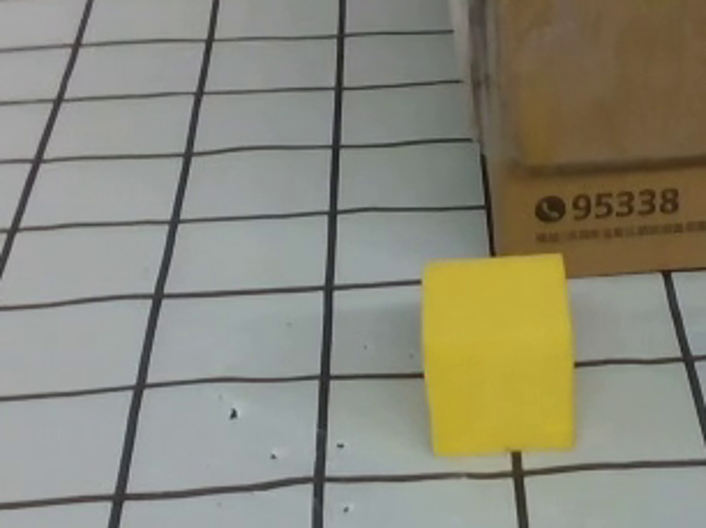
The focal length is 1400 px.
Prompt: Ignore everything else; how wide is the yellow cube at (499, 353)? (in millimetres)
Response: 36

